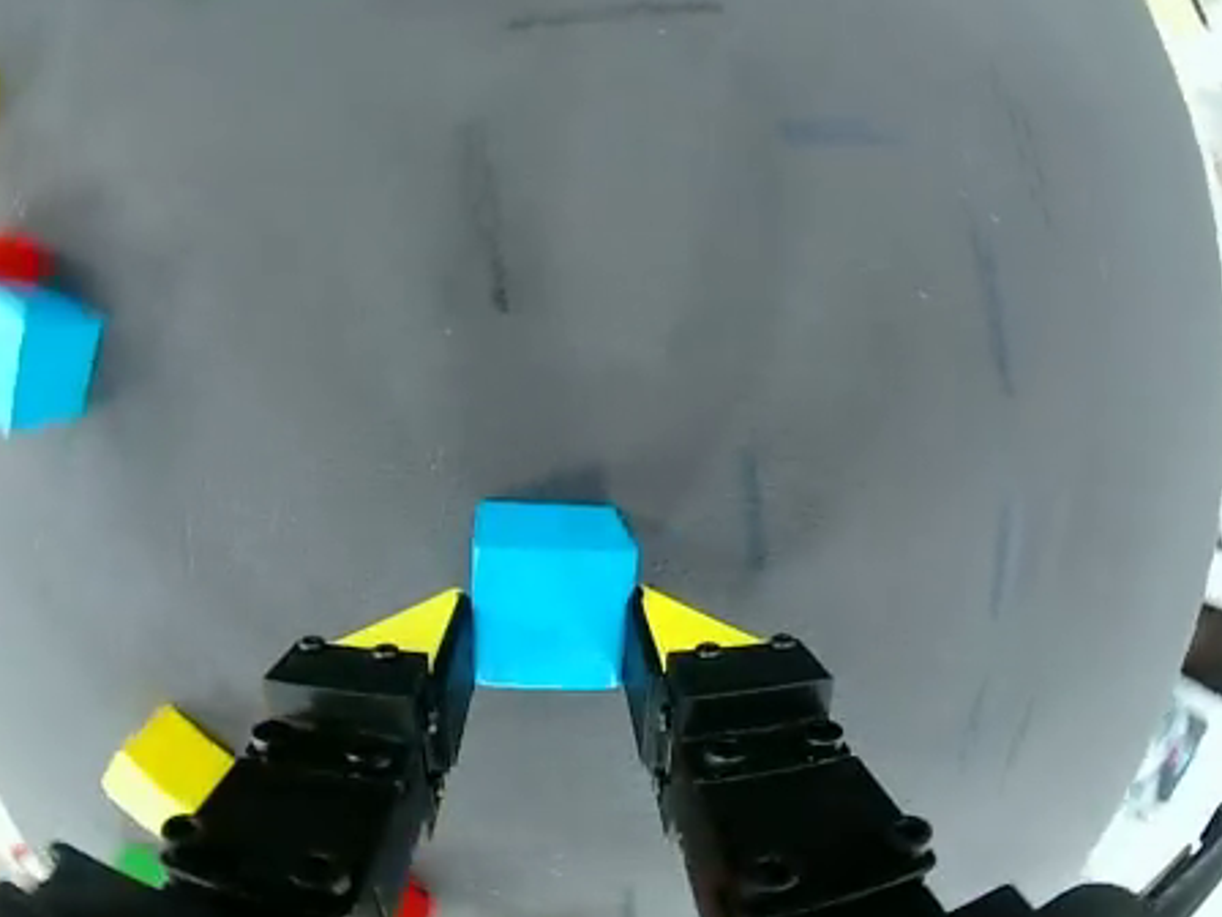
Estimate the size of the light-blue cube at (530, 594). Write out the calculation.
True span ≈ 2.8 cm
Edge pixels: (473, 594), (631, 594)
Span in the image = 631 − 473 = 158 px
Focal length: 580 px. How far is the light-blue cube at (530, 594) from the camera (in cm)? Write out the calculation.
Distance = focal length × true span / span in the image = 580 × 2.8 / 158 = 10.3 cm
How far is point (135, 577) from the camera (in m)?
0.121
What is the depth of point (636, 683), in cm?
8.9
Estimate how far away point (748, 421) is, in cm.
12.3
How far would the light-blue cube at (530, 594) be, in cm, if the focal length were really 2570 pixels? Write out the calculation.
Distance = focal length × true span / span in the image = 2570 × 2.8 / 158 = 45.5 cm
